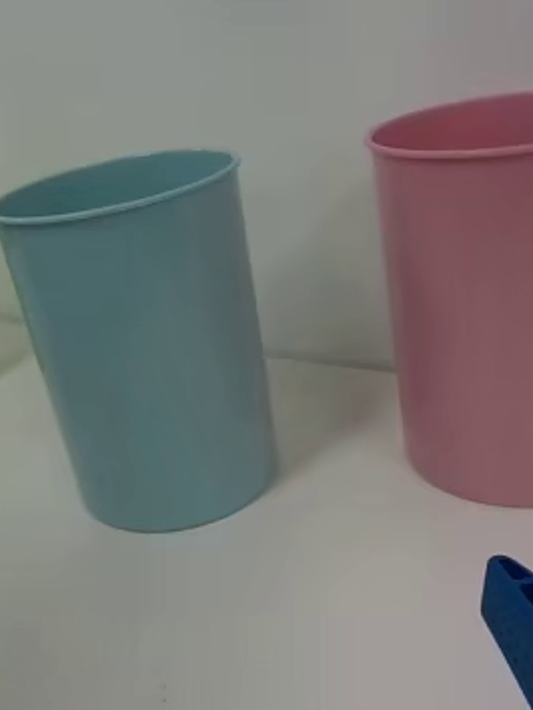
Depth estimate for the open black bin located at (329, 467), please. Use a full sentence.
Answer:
No open black bin in view, so I can't say.
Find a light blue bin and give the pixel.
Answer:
(149, 339)
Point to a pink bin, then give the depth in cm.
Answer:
(531, 299), 40.5 cm
